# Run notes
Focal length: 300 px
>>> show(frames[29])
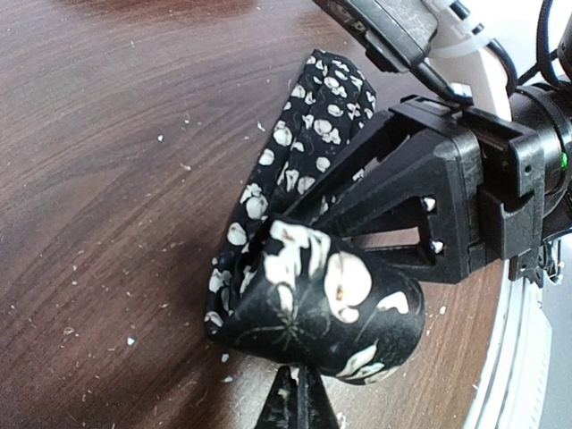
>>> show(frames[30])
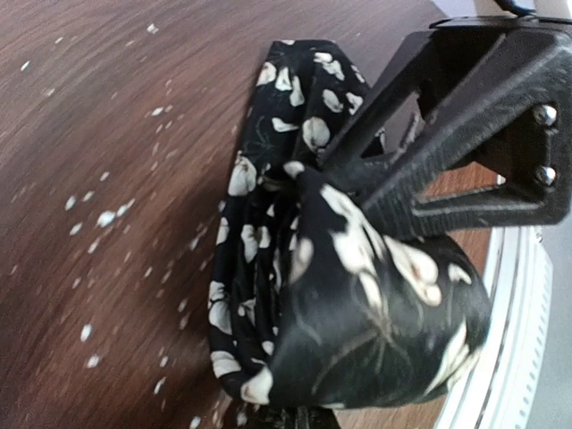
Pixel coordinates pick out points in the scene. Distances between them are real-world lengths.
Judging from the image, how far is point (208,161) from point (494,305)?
20.2 cm
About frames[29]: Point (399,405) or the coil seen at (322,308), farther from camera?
point (399,405)
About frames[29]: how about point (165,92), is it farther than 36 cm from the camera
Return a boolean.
false
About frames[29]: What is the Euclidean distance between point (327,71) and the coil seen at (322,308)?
23.9 cm
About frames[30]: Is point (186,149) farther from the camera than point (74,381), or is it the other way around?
point (186,149)
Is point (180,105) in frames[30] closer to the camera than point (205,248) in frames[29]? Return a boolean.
true
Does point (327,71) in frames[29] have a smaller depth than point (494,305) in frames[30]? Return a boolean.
false
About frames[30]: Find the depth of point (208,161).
11.5 cm
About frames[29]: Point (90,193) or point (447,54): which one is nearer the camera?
point (447,54)
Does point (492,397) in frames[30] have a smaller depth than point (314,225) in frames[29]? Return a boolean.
false
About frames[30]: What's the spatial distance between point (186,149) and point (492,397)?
23.4 cm
